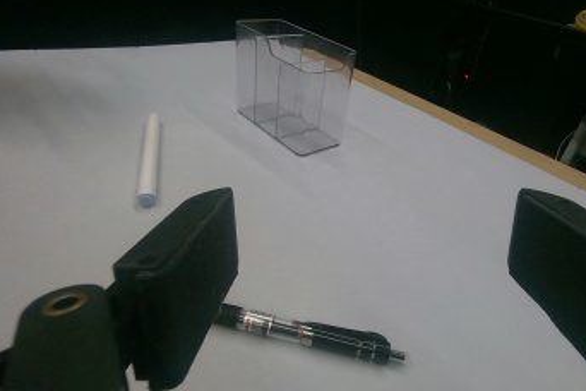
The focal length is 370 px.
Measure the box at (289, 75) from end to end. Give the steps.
Real size ≈ 12.5 cm
Edge pixels: (279, 139), (298, 28)
Size in the image = √((298 − 279)² + (139 − 28)²) = 113 px
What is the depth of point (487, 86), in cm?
201.9
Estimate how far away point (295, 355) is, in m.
0.197
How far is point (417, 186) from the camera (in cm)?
36.3
